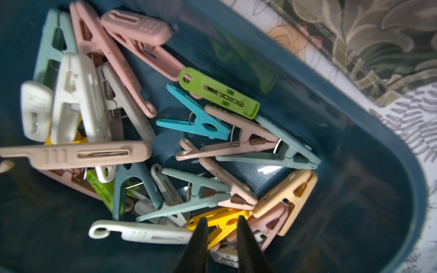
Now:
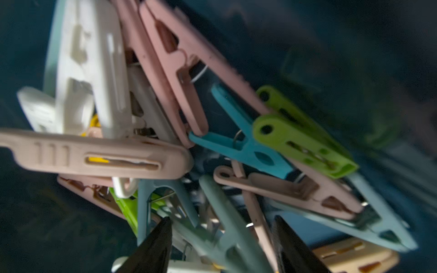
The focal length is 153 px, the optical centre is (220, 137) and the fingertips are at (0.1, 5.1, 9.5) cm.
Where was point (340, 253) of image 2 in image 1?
[280, 187]
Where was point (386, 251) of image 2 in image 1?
[307, 172]
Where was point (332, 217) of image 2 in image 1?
[260, 153]
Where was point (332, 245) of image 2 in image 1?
[277, 185]
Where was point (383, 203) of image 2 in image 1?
[285, 134]
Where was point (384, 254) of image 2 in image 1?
[306, 175]
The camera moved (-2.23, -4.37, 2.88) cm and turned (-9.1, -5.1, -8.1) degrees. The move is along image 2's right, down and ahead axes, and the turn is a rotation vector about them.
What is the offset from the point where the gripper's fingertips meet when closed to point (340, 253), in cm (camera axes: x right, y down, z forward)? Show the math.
Same point in image 1: (280, 187)
Lens distortion: small
With the camera's turn undone = (280, 187) rotated by (9.1, 5.1, 8.1) degrees = (287, 171)
Parallax in y = 171 - 253 = -82 px
Pixels from centre = 171 - 137 = 34 px
Depth = (focal length × move down - pixels from centre × move ahead) / parallax = (153 × (-4.37) - 34 × 2.88) / (-82) = (-668.61 - 97.92) / (-82) = -766.53 / (-82) = 9.3 cm
Right of the camera ≈ 7.3 cm
Down from the camera ≈ 6.6 cm
From the fingertips = (right, down, depth) - fingertips = (7.3, 6.6, 9.3) - (0.1, 5.1, 9.5) = (7.2, 1.5, -0.2) cm
Would the fingertips close on that exact spot? no
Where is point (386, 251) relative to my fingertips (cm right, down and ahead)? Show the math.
Same point in image 1: (307, 172)
Lens distortion: small
With the camera's turn undone = (307, 172) rotated by (9.1, 5.1, 8.1) degrees = (319, 161)
Parallax in y = 161 - 251 = -90 px
Pixels from centre = 161 - 137 = 24 px
Depth = (focal length × move down - pixels from centre × move ahead) / parallax = (153 × (-4.37) - 24 × 2.88) / (-90) = (-668.61 - 69.12) / (-90) = -737.73 / (-90) = 8.2 cm
Right of the camera ≈ 8.9 cm
Down from the camera ≈ 5.8 cm
From the fingertips = (right, down, depth) - fingertips = (8.9, 5.8, 8.2) - (0.1, 5.1, 9.5) = (8.8, 0.7, -1.3) cm
Would the fingertips close on that exact spot? no
